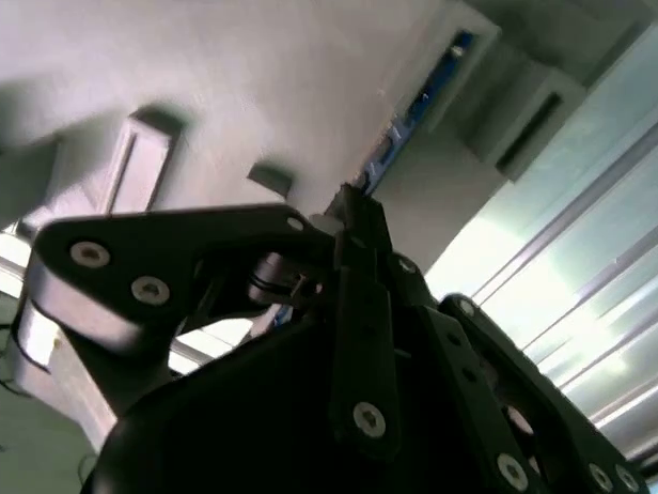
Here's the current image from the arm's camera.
Q: Give the depth of pixel (642, 273) relative to the camera. A rough figure will do.
A: 20 centimetres
Q: For this image, is pixel (269, 275) less than 4.5 centimetres away from the camera? (yes/no)
A: No
Q: What is the Euclidean distance between pixel (269, 275) and pixel (74, 73)? A rough figure will do.
A: 11 centimetres
